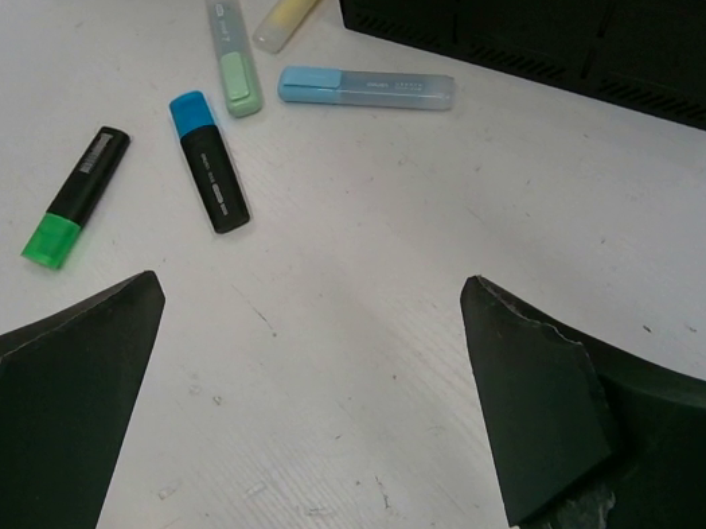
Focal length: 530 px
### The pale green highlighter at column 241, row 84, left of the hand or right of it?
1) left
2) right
1

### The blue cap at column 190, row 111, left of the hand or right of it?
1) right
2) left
2

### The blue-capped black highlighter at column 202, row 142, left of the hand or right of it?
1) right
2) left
2

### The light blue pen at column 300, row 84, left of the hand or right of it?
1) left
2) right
1

